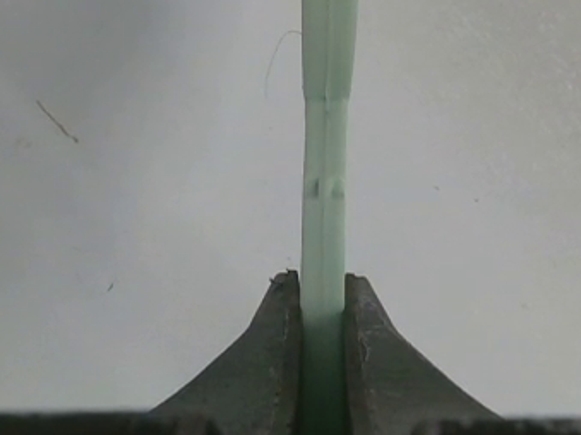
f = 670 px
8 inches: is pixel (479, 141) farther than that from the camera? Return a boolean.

true

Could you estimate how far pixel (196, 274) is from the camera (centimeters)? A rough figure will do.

about 32 centimeters

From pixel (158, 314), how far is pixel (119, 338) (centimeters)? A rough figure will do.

about 2 centimeters

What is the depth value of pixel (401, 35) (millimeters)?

about 307 millimeters

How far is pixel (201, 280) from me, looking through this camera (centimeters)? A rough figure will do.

about 33 centimeters

